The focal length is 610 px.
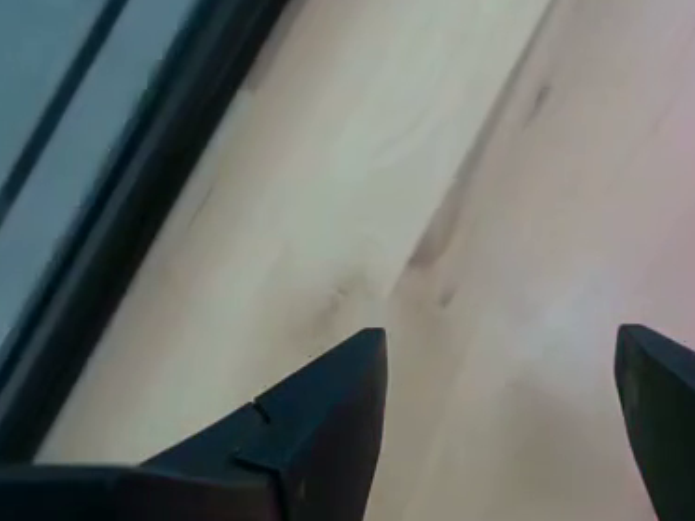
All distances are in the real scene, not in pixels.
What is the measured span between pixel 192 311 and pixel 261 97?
0.081 metres

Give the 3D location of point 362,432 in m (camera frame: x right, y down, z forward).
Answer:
(0.002, 0.025, 0.088)

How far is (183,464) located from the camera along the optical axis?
0.210 feet

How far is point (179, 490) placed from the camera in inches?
1.72

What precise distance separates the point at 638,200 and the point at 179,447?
0.136 m

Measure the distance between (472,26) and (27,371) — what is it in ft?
0.641

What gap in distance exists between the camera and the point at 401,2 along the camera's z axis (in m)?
0.209

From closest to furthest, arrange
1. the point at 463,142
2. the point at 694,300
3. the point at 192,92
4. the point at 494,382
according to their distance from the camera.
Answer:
1. the point at 694,300
2. the point at 494,382
3. the point at 463,142
4. the point at 192,92

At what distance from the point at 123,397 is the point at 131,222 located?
0.205 feet

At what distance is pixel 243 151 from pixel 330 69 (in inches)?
1.72

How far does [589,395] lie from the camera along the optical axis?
0.152m

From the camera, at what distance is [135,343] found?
9.16 inches

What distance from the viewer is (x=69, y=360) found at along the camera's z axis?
23.7 cm

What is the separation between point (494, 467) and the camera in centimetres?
16.0

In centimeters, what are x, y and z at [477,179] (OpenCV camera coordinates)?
(4.0, -2.5, 18.1)

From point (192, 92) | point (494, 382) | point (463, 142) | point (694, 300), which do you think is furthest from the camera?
point (192, 92)

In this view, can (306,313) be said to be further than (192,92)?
No

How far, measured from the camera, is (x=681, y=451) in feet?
0.248

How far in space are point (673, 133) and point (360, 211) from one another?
0.322ft

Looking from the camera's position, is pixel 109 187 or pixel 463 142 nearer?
pixel 463 142

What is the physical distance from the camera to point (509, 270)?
17.0 cm

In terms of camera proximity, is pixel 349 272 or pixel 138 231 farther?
pixel 138 231

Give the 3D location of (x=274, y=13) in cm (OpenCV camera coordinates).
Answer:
(-2.6, -9.3, 23.4)
